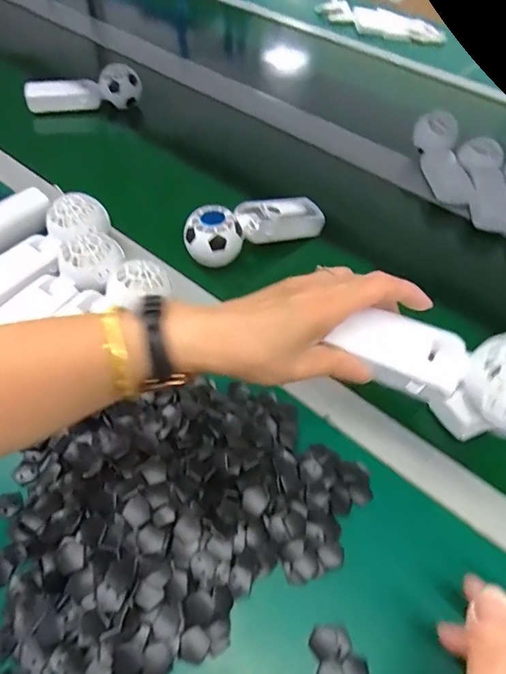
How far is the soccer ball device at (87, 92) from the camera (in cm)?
72.3
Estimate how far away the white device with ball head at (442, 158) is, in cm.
67.0
